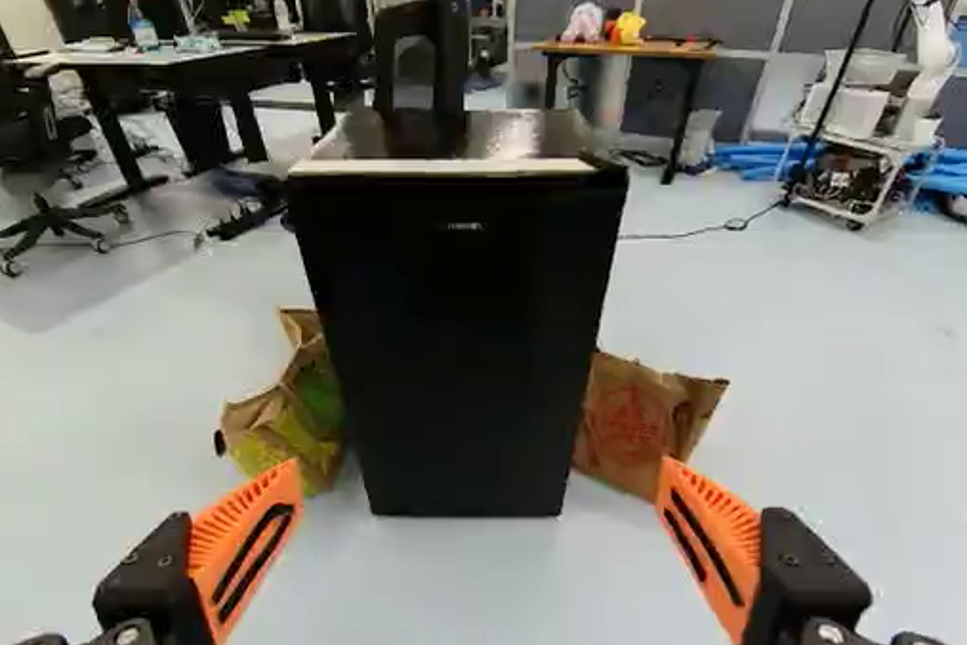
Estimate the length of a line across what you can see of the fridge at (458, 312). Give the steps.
Actual size ≈ 44.3 cm
Endpoints: (319, 312), (599, 312)
Size in pixels = 599 - 319 = 280 px
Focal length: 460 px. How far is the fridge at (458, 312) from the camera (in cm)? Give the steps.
Depth = focal length · actual size / size in pixels = 460 · 44.3 / 280 = 72.8 cm
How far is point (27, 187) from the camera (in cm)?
206.8
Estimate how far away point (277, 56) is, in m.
1.918
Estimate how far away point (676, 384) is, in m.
1.036
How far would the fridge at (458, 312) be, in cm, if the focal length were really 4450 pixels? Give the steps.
Depth = focal length · actual size / size in pixels = 4450 · 44.3 / 280 = 704.1 cm
